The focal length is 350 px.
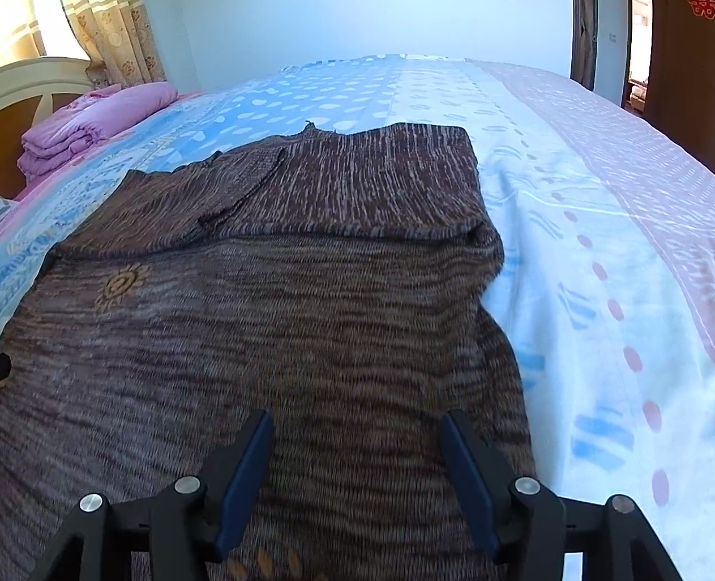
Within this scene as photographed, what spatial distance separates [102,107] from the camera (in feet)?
2.67

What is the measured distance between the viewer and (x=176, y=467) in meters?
0.11

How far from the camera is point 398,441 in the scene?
111mm

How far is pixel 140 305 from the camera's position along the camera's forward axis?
7.31 inches

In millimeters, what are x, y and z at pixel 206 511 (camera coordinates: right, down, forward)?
(-35, 49, 62)

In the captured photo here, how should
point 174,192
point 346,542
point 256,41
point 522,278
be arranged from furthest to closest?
point 256,41 > point 174,192 > point 522,278 > point 346,542

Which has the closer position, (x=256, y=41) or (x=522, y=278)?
(x=522, y=278)

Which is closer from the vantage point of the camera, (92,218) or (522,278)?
(522,278)

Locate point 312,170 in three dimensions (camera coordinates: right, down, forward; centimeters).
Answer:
(-3.6, -9.7, 26.9)

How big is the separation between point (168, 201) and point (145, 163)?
0.25 metres

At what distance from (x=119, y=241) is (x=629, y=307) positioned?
1.246 ft

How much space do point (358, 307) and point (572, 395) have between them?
0.337 feet

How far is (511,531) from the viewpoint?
57 millimetres

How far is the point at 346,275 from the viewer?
17.8 centimetres

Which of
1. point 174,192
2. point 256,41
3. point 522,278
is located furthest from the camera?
point 256,41

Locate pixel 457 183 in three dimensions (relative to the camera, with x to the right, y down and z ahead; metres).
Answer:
(0.070, -0.077, 0.232)

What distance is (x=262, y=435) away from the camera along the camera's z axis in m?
0.10

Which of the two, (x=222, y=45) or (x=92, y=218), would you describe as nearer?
(x=92, y=218)

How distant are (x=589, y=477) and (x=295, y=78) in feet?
3.27

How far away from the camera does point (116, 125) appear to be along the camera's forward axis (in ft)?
2.69

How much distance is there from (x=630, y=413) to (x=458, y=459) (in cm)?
8.9

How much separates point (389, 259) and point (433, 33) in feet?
7.05

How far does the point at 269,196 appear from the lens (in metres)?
0.25
